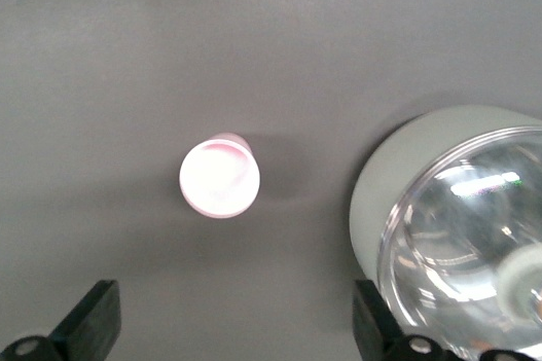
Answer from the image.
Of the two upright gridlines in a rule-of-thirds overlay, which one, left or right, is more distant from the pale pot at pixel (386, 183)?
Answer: left
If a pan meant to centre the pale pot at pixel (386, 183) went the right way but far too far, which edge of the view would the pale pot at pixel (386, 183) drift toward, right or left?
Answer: left
